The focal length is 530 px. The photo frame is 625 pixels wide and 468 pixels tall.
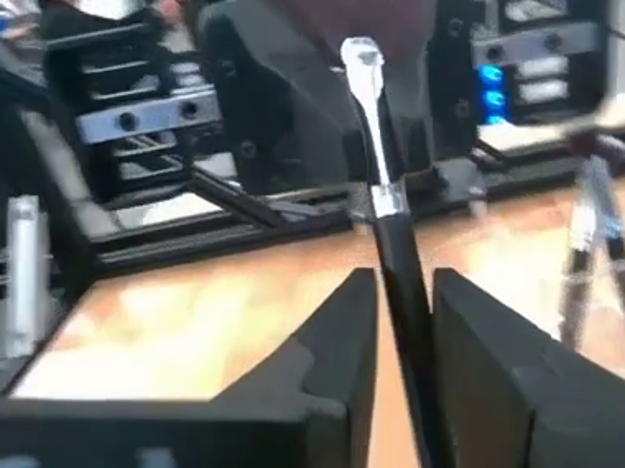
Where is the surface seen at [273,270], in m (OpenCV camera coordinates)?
(-0.035, 0.034, 0.508)

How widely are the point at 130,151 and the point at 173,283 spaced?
37.3 centimetres

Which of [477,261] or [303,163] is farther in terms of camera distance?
[477,261]

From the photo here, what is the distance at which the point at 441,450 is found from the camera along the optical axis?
9.7 centimetres

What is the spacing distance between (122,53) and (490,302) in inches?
5.76

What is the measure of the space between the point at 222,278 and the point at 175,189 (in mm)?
349

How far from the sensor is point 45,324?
520 mm

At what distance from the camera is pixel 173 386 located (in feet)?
1.33

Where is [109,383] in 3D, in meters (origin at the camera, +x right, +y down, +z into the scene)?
(-0.157, 0.116, 0.430)

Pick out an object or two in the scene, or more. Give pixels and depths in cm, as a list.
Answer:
- dark handle (403, 306): 10.1 cm
- silvery ferrule (362, 68): 11.4 cm

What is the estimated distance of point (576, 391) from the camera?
6.0 centimetres

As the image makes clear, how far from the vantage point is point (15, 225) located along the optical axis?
517 mm

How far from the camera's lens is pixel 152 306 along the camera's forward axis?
51.3 cm

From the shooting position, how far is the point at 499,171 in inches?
19.88

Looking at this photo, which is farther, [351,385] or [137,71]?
[137,71]

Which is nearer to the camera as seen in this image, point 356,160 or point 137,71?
point 356,160

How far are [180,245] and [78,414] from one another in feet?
1.78

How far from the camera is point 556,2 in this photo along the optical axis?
0.558ft
